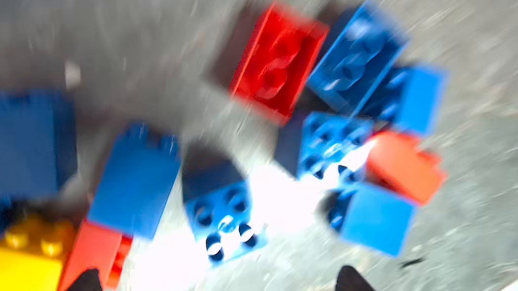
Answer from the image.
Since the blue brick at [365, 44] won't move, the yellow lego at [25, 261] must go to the right in the image to meet it.
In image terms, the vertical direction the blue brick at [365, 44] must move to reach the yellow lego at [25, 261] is down.
